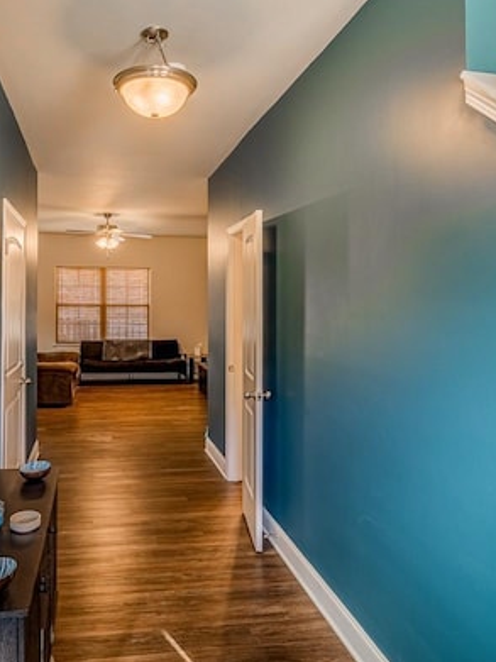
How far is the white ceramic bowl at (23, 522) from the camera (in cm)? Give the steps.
Endpoints: (8, 522), (41, 522)
True size ≈ 11.1 cm
Size in pixels = 41 - 8 = 33 px
Focal length ≈ 560 px
Depth = focal length × true size / size in pixels = 560 × 11.1 / 33 = 188.4 cm
